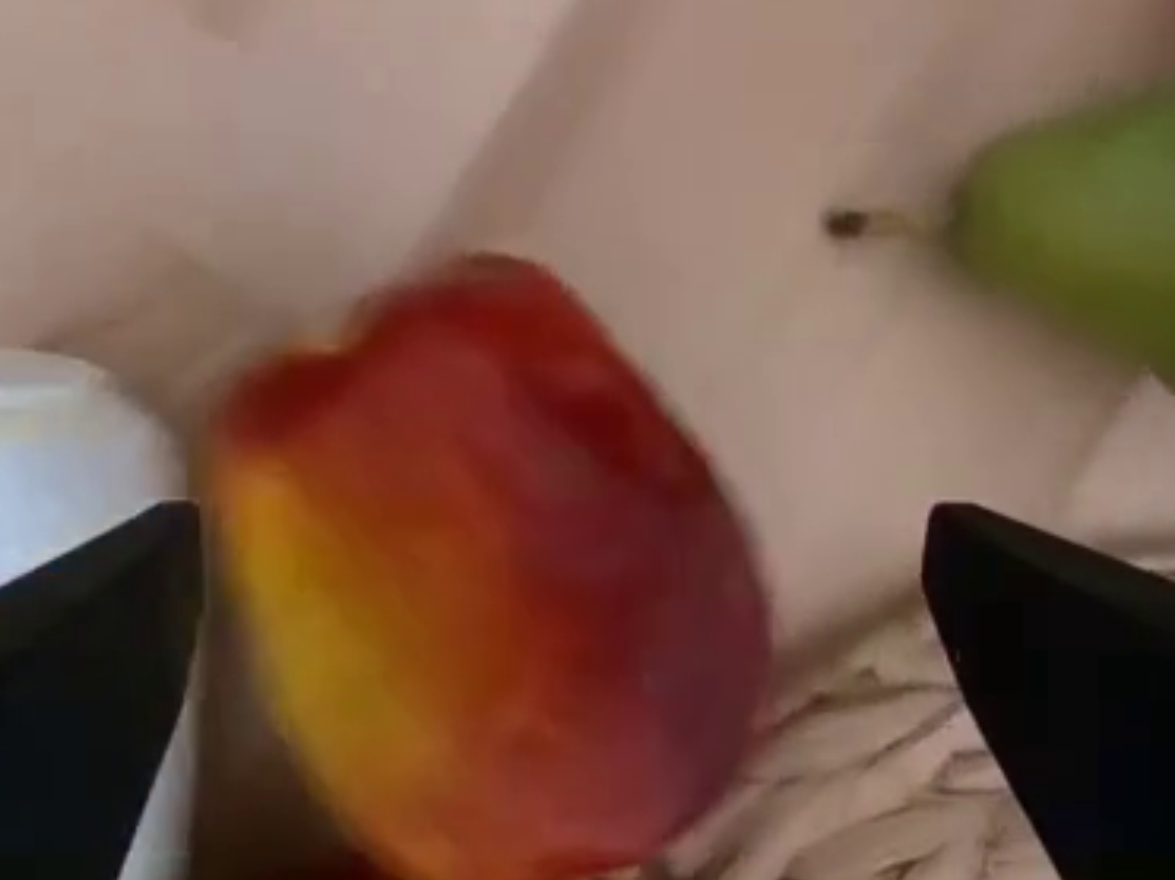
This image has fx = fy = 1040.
- 1.7 in wide hole, the red-and-yellow apple at 492,584 pass or not
A) No
B) Yes
- A)
